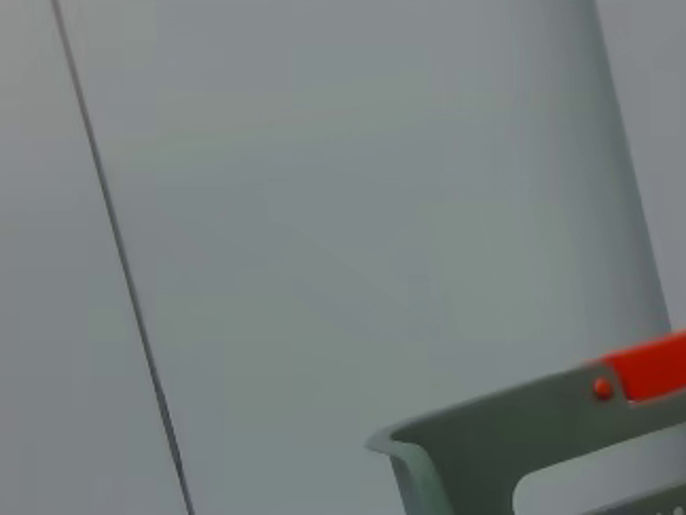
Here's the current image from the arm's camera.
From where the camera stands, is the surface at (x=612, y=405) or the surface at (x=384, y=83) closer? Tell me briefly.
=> The surface at (x=612, y=405) is nearer the lens.
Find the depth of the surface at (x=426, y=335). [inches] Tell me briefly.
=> That's 34.3 in.
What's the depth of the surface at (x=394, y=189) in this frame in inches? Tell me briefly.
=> Around 34.1 in.
